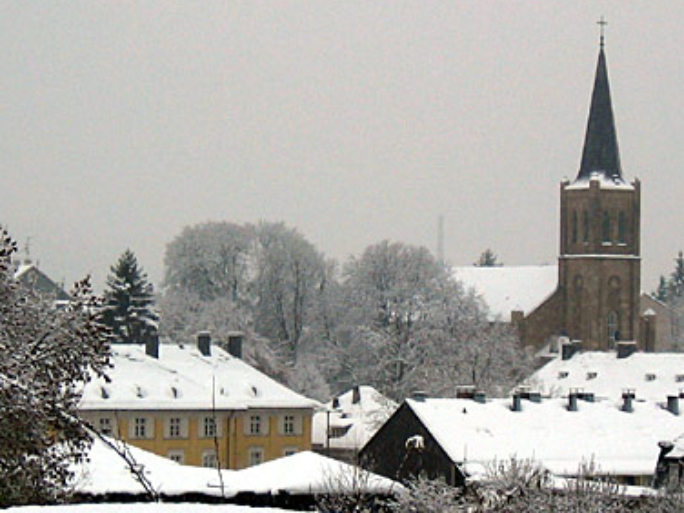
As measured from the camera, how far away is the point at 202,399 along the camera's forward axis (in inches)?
2434

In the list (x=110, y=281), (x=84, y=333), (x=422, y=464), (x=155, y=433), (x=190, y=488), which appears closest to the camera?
(x=84, y=333)

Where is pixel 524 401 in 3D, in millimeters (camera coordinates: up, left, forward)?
(-5294, -6689, 52509)

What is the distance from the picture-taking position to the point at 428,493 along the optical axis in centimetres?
3109

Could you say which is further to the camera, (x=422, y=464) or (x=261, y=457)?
(x=261, y=457)

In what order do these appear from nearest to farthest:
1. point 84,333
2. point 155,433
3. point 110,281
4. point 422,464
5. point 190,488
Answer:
point 84,333, point 190,488, point 422,464, point 155,433, point 110,281

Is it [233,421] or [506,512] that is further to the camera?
[233,421]

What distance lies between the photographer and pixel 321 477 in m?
32.9

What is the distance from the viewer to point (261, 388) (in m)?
65.2

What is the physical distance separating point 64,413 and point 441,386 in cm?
5401

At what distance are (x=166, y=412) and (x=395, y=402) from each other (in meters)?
15.6

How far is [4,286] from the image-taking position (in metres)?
24.8

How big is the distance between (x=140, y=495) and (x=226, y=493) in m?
1.81

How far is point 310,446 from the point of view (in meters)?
66.5

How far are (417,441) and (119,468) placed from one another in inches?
527

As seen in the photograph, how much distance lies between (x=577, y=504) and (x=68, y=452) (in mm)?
10065

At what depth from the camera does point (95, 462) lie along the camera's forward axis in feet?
109

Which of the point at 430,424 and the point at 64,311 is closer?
the point at 64,311

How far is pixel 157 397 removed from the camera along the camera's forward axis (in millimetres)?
60576

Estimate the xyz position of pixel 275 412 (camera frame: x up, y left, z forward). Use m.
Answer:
(-6.90, 2.93, 64.21)

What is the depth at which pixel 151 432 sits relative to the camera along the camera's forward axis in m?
60.4

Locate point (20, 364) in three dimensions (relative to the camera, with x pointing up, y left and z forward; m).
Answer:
(-1.75, 5.18, 23.61)

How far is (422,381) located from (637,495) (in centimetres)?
4478
